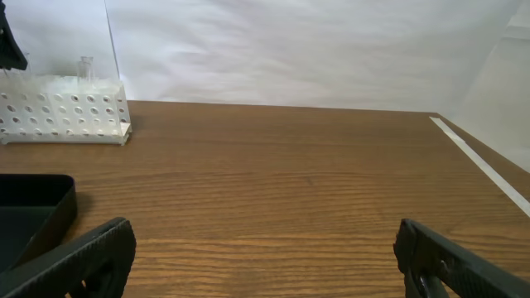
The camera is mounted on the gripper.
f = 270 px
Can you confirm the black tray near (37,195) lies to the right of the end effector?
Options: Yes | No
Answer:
No
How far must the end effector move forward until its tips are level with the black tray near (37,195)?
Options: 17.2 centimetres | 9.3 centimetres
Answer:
17.2 centimetres
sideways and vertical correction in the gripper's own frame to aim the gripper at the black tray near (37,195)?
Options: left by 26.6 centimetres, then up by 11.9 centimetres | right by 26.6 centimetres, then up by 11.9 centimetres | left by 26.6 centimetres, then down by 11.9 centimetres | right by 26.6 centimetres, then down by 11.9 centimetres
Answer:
left by 26.6 centimetres, then down by 11.9 centimetres
